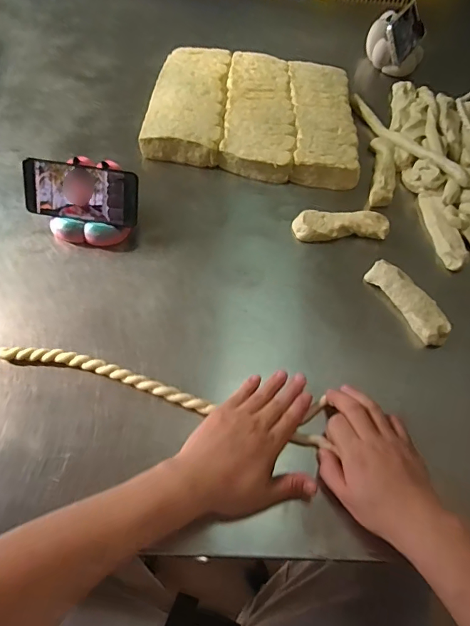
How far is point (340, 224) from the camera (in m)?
0.64
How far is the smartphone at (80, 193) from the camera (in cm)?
60.6
